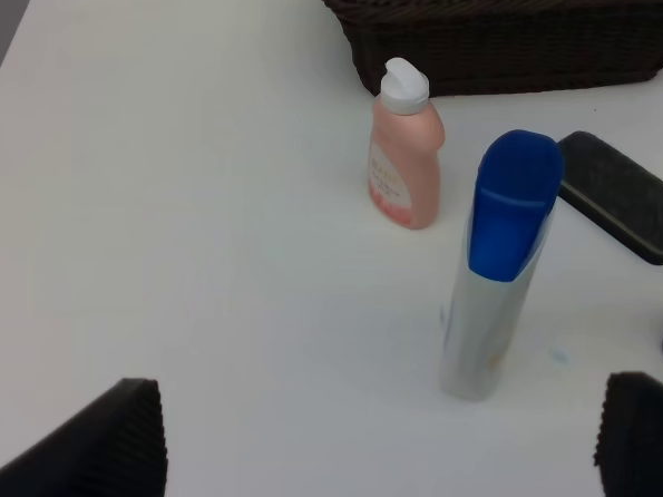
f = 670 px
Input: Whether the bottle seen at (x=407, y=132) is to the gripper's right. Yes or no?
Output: yes
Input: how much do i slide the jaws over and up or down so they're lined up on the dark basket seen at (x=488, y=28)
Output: 8.0 centimeters right / 2.6 centimeters up
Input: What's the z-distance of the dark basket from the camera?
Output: 44.0 centimeters
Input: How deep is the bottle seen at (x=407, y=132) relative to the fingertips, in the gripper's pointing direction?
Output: 26.7 centimeters
